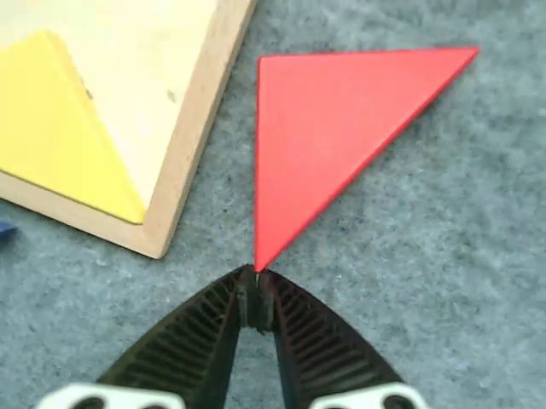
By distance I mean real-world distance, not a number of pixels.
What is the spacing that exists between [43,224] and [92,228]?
25mm

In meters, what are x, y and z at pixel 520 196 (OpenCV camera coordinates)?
(0.080, -0.003, 0.130)

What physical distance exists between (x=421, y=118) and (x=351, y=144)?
0.029 metres

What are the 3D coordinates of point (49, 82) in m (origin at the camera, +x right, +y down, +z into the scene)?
(-0.075, -0.040, 0.124)

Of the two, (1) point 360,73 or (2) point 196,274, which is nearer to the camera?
(1) point 360,73

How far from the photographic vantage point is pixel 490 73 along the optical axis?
124 millimetres

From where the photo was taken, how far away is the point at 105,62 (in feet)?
0.422

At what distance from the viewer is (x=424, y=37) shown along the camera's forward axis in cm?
12.3

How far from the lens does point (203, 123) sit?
0.125 metres

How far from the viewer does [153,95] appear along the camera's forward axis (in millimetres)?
130

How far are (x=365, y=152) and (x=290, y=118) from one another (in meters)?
0.026

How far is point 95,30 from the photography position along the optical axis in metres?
0.127

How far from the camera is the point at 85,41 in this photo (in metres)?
0.128

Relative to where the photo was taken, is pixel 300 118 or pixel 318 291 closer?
pixel 300 118

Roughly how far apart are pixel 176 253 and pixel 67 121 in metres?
0.057

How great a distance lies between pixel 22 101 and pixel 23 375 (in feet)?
0.358

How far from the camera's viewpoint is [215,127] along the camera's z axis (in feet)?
0.435

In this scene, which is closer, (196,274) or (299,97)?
(299,97)

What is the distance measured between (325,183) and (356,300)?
5.0cm

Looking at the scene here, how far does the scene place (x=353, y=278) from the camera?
14.0 cm

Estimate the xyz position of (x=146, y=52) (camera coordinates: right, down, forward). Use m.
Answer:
(-0.045, -0.050, 0.127)
